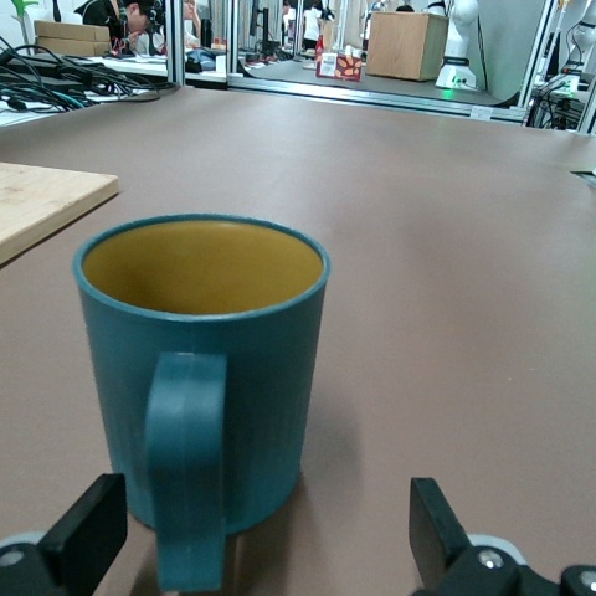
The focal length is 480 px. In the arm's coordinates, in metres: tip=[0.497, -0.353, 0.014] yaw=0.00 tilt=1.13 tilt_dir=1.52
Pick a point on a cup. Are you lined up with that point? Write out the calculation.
Cup: at (205, 361)
Where the gripper would land if it went straight down: (270, 485)
Gap right in the image ≈ -0.019 m
Gap up in the image ≈ -0.009 m (as if seen from straight overhead; perspective puts the point's pixel above the landing spot)
Image right, in the arm's axes = (cos(yaw), sin(yaw)) = (cos(0.00), sin(0.00)) = (1.000, 0.000)
Image up, in the arm's axes = (-sin(yaw), cos(yaw)) = (0.000, 1.000)
Move = gap right * image right + gap up * image up = -0.019 * (1.000, 0.000) + (-0.009) * (0.000, 1.000) = (-0.019, -0.009) m
New position = tip + move = (0.497, -0.353) + (-0.019, -0.009) = (0.478, -0.362) m
Distance to move = sqrt((-0.019)^2 + (-0.009)^2) = 0.021 m
Lined up (within 0.02 m)? 0.021 >= 0.02, so no
